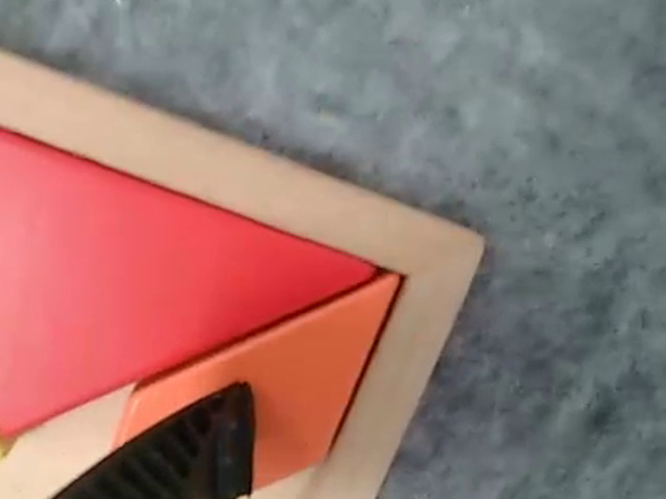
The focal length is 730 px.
How much is the distance from pixel 241,222 to the tray at 409,385? -> Somewhere around 4.0 cm.
How far is the tray at 409,385 from where the picture was taken? -> Maybe 12.5 cm.
Work out how far pixel 71,444 is from the camera's viewpoint. -> About 12.9 cm.
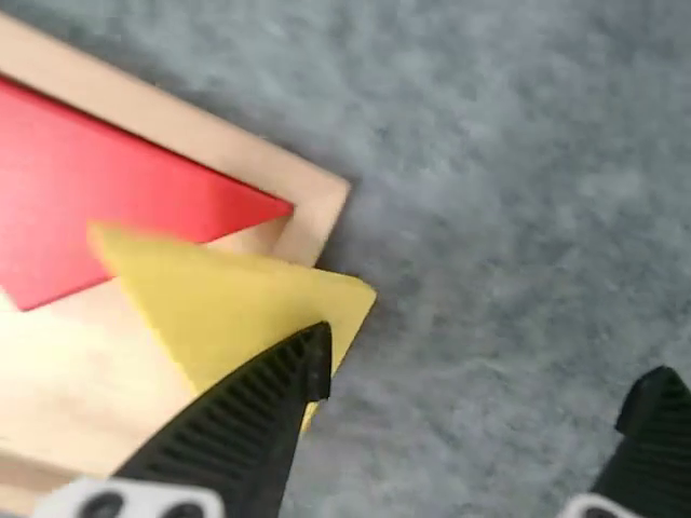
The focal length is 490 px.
How much is the distance from pixel 591,253 to the red triangle at 98,199? -> Somewhere around 12.4 cm.
How far is pixel 658,186 from where the picture was taken? -> Maybe 12.8 cm.
Work out how far the red triangle at 98,199 is from the camera's viewpoint. -> About 11.1 cm.
